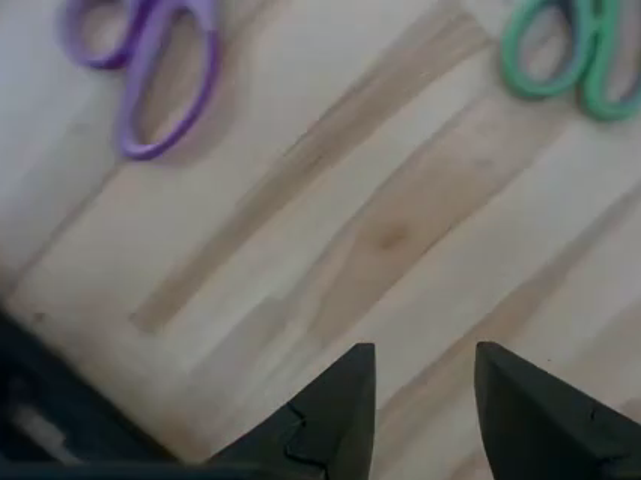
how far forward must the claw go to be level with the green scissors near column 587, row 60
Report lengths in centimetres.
14.7 cm.
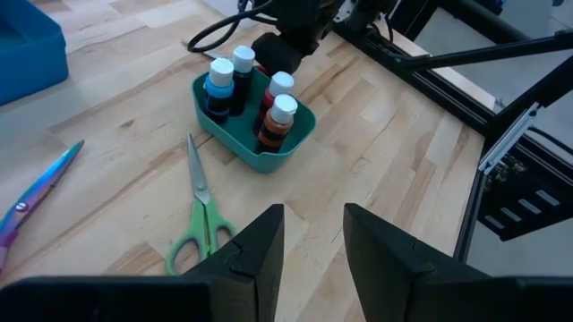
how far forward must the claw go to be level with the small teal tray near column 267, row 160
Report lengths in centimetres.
23.4 cm.
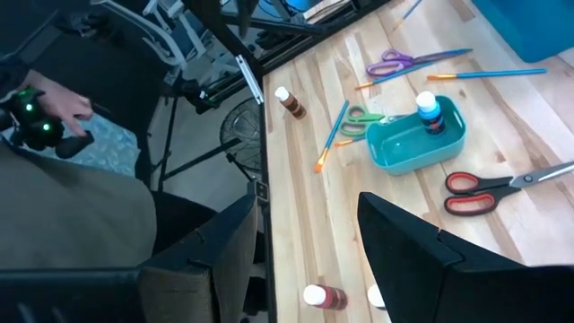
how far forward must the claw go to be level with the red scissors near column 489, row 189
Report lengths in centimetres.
30.0 cm.
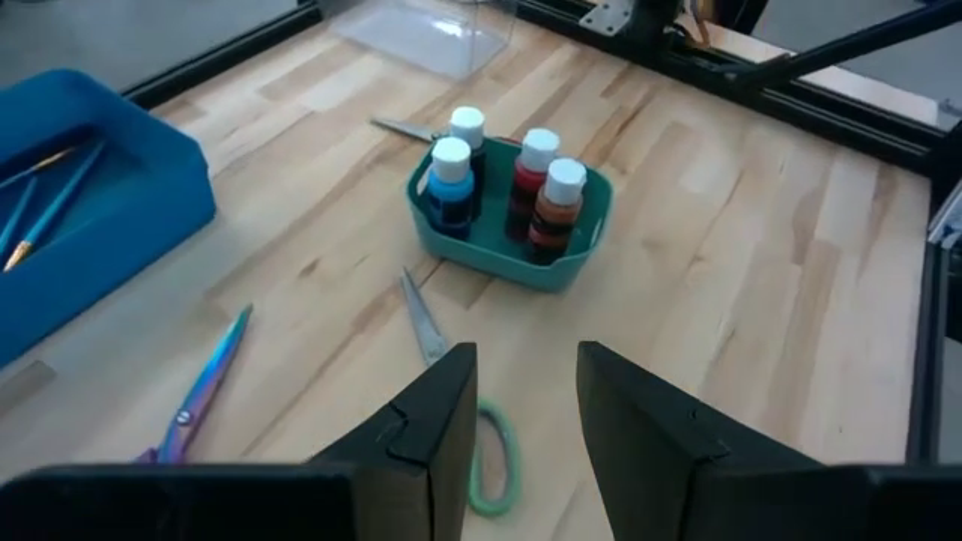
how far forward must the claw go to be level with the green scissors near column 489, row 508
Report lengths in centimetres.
13.3 cm.
